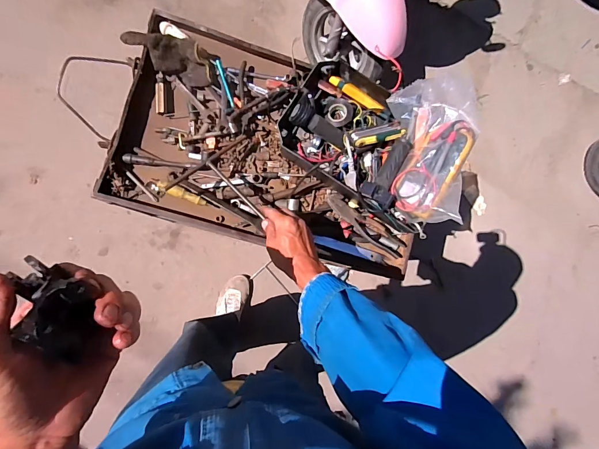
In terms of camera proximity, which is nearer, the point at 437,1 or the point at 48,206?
the point at 48,206

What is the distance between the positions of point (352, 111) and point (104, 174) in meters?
0.495

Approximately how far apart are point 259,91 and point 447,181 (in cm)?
42.4

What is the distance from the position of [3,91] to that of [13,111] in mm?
89

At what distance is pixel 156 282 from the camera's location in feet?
4.376

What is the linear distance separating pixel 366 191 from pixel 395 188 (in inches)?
2.72

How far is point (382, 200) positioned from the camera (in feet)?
2.054

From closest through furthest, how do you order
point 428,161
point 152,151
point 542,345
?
point 428,161 → point 152,151 → point 542,345

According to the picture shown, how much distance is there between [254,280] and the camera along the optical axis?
1.355m

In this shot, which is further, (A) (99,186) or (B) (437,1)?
(B) (437,1)

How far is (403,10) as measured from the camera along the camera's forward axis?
1.052 metres

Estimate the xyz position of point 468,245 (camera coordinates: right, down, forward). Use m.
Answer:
(0.707, 0.088, 1.430)

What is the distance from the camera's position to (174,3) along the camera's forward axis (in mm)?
1387

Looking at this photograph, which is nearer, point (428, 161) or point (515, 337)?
point (428, 161)

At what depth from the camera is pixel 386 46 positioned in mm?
1086

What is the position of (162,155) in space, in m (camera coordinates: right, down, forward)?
(-0.280, -0.140, 0.697)

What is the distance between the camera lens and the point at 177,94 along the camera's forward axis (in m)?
0.712

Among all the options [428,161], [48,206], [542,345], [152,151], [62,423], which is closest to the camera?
[62,423]

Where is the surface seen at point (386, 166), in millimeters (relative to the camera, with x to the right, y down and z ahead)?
(168, -112, 657)

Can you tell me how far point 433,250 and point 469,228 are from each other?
18.4 centimetres

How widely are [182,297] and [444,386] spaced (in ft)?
3.832

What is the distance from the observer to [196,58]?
2.233ft

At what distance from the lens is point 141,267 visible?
1331mm
